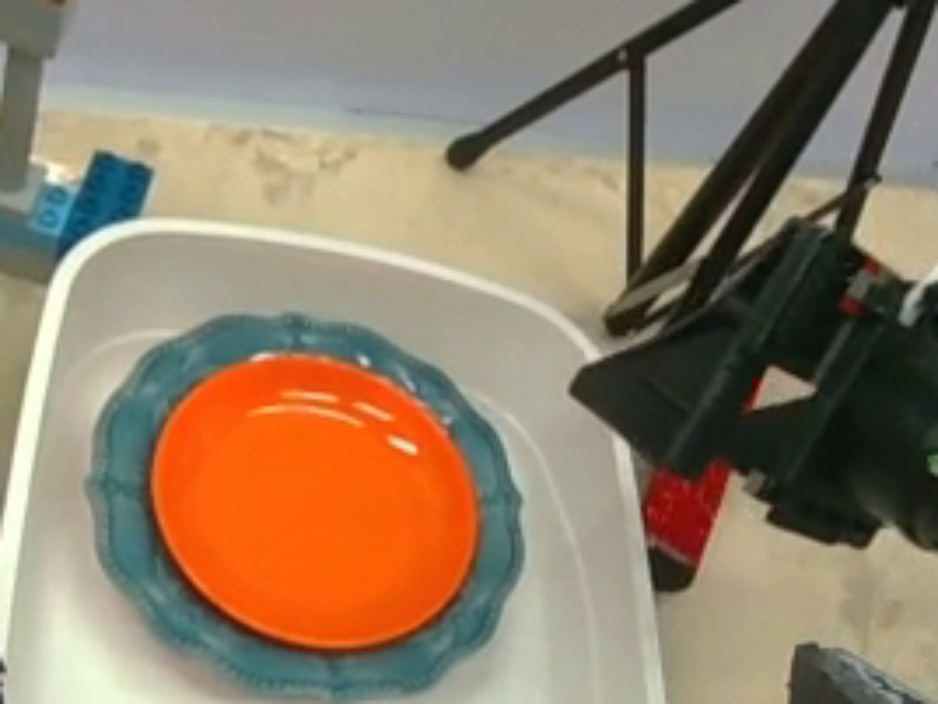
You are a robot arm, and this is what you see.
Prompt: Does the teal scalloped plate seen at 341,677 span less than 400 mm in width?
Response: yes

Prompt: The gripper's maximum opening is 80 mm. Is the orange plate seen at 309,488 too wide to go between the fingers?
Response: yes

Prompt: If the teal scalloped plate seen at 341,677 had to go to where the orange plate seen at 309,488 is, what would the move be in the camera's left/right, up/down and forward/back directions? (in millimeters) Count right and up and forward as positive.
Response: (-19, +79, +50)

